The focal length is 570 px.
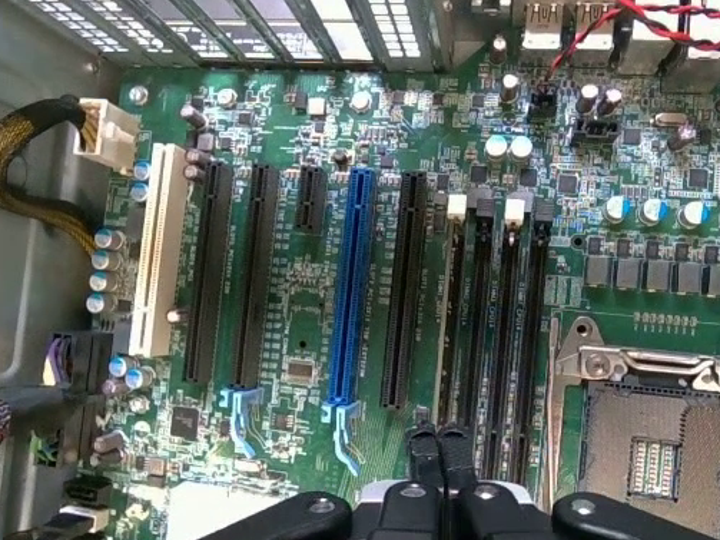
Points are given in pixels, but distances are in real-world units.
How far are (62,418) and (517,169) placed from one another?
183mm

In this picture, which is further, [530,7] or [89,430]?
[89,430]

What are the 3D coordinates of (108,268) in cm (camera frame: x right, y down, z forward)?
(-10.5, 0.0, 24.1)

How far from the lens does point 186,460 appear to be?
9.18 inches

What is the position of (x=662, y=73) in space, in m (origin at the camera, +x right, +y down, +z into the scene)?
(0.112, -0.073, 0.203)

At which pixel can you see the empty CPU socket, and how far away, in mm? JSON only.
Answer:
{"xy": [657, 439], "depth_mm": 191}

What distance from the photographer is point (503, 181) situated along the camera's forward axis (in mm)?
214

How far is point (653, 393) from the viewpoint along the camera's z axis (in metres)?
0.192

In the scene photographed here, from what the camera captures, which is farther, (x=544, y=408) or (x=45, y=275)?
(x=45, y=275)

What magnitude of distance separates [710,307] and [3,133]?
24.4 centimetres

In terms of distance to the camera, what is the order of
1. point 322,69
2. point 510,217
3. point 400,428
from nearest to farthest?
point 510,217 → point 400,428 → point 322,69

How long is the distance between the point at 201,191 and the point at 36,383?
0.101 meters

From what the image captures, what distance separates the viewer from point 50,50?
0.227m

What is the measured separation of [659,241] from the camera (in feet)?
0.652

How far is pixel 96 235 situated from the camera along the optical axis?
0.789ft

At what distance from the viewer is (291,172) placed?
0.767 ft

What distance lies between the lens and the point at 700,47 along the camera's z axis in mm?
175

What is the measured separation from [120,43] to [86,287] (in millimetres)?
102
